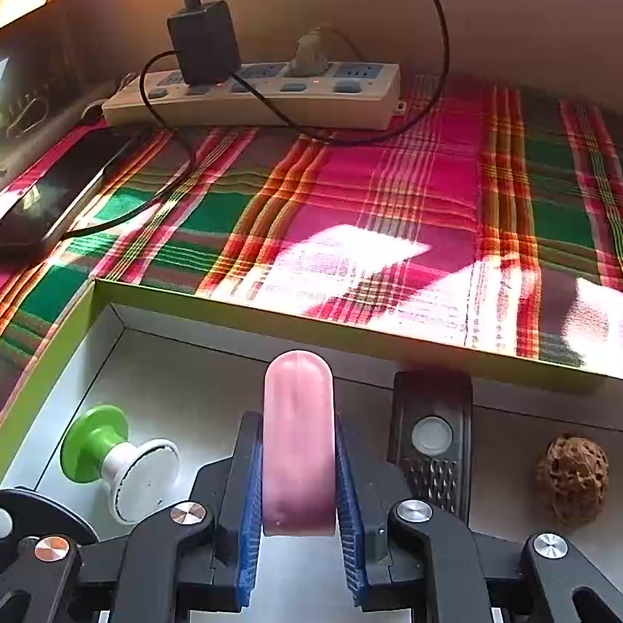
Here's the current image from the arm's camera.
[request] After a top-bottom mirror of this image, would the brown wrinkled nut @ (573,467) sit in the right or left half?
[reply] Right
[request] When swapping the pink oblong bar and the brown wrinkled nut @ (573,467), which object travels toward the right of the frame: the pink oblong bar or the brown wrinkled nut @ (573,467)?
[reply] The pink oblong bar
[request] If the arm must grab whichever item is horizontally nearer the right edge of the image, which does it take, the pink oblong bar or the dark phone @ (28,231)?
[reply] The pink oblong bar
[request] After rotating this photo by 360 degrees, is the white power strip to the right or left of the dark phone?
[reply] Right
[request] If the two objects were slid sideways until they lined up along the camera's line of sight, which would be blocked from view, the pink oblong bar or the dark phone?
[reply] The dark phone
